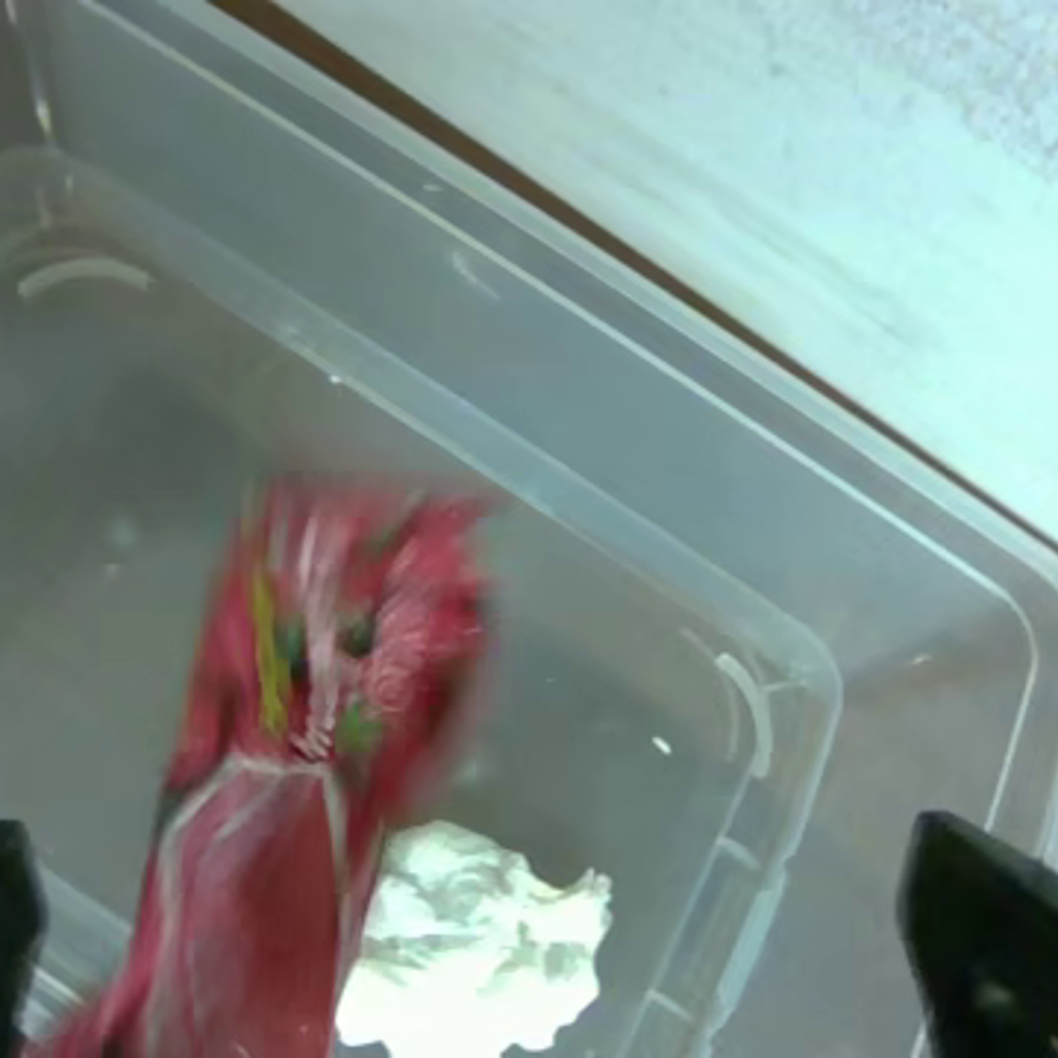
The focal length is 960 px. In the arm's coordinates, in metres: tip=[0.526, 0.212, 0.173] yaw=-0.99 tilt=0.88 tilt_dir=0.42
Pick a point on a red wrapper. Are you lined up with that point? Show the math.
Red wrapper: at (348, 630)
Going straight down, the gripper lands at: (346, 914)
Gap right in the image ≈ -0.006 m
Gap up in the image ≈ 0.072 m
Image right, in the arm's axes = (cos(yaw), sin(yaw)) = (cos(-0.99), sin(-0.99)) = (0.549, -0.836)
Image up, in the arm's axes = (-sin(yaw), cos(yaw)) = (0.836, 0.549)
Move = gap right * image right + gap up * image up = -0.006 * (0.549, -0.836) + 0.072 * (0.836, 0.549) = (0.057, 0.045) m
New position = tip + move = (0.526, 0.212) + (0.057, 0.045) = (0.583, 0.257) m
Length of the move = sqrt(0.057^2 + 0.045^2) = 0.073 m
Lined up (within 0.02 m)? 0.073 >= 0.02, so no
